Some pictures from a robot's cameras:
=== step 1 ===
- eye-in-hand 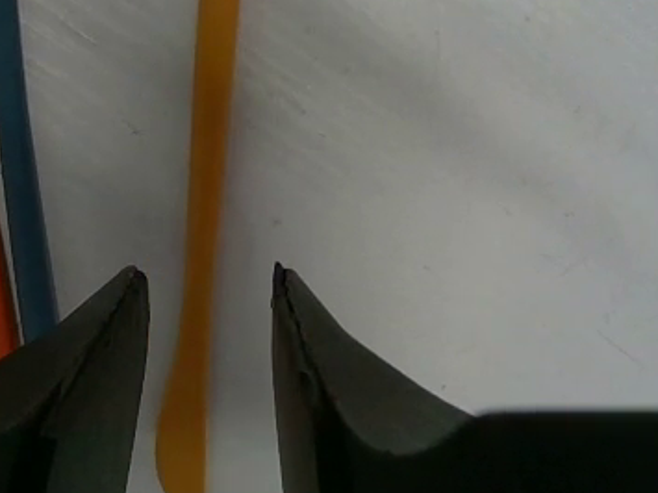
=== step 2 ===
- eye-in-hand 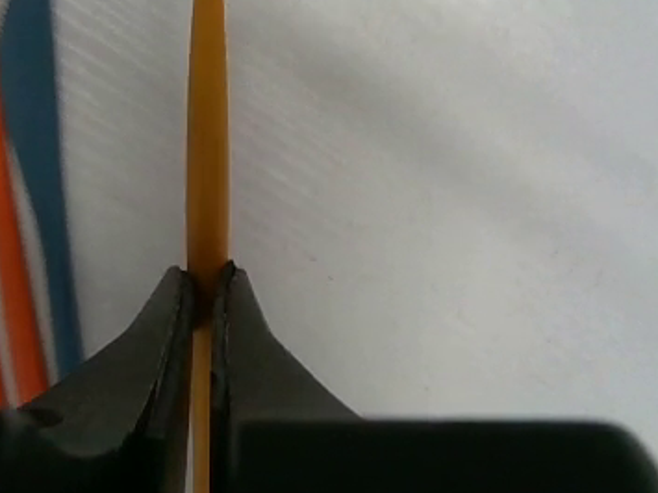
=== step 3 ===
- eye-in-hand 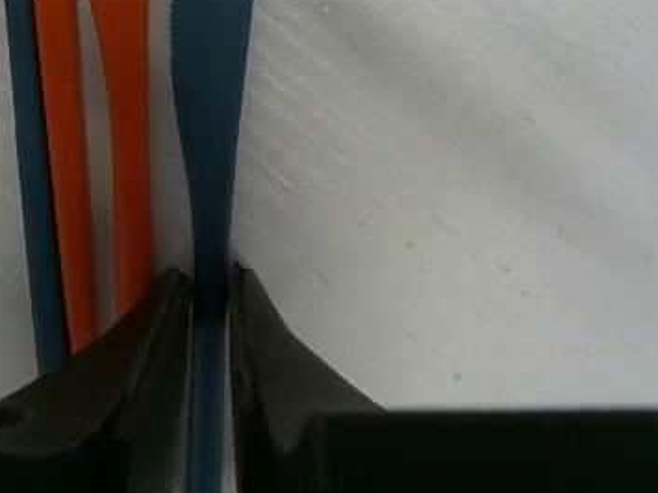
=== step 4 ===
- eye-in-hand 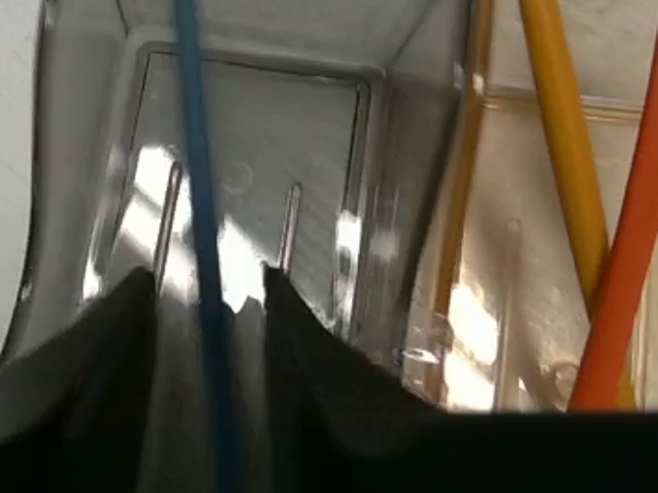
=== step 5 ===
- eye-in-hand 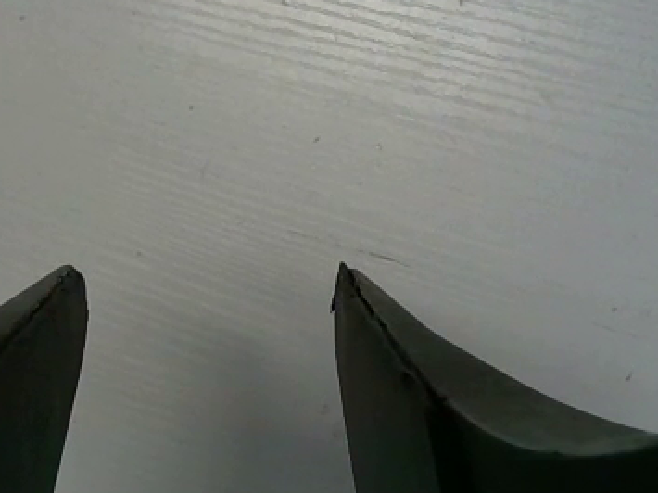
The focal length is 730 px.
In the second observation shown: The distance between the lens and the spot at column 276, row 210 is eighteen centimetres.
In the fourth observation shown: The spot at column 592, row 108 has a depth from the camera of twenty centimetres.
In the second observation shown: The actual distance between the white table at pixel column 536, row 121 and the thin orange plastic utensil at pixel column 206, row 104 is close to eight centimetres.
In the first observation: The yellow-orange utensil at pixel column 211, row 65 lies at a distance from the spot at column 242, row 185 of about three centimetres.
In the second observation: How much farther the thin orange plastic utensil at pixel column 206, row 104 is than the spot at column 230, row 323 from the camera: five centimetres.
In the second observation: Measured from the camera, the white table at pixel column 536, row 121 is eighteen centimetres away.
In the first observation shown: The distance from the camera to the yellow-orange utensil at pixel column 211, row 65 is fifteen centimetres.
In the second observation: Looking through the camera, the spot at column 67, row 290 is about eighteen centimetres away.
